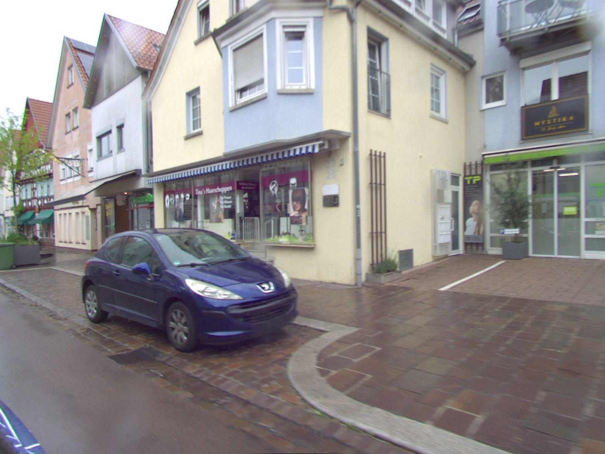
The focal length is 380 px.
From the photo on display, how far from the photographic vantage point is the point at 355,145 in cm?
827

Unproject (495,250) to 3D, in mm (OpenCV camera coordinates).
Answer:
(6120, 720, 12014)

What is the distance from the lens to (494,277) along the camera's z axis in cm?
834

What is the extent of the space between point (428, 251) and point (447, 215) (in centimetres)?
131

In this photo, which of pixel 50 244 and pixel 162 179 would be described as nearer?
pixel 162 179

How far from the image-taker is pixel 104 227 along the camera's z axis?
20.9 meters

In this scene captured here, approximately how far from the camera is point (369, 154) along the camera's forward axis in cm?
862

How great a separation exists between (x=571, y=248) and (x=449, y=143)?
449 cm

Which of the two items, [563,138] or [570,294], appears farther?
[563,138]

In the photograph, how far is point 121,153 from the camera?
16.9 m

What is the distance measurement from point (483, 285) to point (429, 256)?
10.3 feet

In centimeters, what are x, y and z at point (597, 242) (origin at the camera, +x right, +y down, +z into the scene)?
(798, 41, 1025)

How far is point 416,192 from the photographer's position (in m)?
10.2

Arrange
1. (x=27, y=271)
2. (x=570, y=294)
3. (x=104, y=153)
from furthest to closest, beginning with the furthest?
(x=104, y=153), (x=27, y=271), (x=570, y=294)

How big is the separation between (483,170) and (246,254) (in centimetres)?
938

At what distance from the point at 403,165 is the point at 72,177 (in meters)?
22.3

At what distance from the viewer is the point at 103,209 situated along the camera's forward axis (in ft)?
68.4

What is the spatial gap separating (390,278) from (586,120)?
7.09 meters

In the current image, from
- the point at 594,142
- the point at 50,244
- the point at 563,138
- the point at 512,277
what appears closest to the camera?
the point at 512,277

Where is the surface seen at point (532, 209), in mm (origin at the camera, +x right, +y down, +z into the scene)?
(6704, -497, 10990)

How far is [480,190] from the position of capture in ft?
39.5

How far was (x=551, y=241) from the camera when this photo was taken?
36.3 ft

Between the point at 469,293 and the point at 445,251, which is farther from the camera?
the point at 445,251
